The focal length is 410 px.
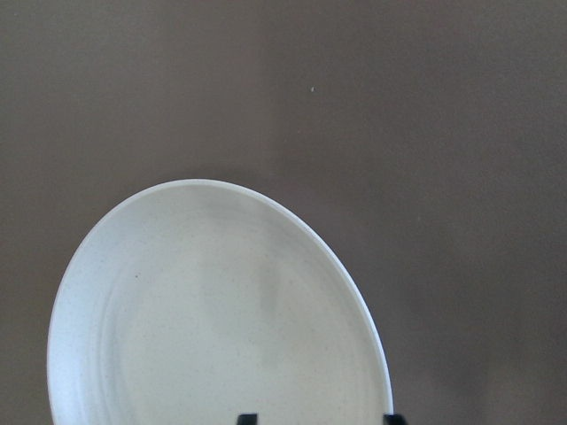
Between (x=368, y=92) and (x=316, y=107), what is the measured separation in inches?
1.04

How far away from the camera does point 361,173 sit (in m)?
0.195

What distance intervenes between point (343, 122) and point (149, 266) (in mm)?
137

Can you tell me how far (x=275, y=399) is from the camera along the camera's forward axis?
8.09 inches

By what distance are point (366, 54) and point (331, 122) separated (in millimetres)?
36

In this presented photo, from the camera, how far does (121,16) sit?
0.266 meters

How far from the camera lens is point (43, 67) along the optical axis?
0.296 metres

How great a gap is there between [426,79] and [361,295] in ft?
0.338

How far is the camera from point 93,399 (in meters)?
0.247

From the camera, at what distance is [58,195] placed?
0.284 metres

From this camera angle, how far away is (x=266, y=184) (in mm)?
216

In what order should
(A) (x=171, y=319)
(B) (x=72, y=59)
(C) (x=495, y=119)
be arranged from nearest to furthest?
(C) (x=495, y=119) → (A) (x=171, y=319) → (B) (x=72, y=59)

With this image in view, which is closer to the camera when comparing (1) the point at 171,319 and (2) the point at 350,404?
(2) the point at 350,404

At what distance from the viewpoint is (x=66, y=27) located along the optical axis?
0.287 m

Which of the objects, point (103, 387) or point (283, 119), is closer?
point (283, 119)

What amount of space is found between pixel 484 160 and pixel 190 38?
0.175 m

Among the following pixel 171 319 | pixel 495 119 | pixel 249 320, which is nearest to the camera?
pixel 495 119

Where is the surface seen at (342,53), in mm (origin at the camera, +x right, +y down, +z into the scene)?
(28, -78, 202)

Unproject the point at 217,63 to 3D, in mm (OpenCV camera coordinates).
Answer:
(-38, -84, 233)

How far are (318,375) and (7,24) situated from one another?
345 millimetres

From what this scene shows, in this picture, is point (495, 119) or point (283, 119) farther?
point (283, 119)

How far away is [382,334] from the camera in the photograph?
188 mm

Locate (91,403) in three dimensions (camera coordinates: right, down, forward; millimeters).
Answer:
(-116, 116, 246)
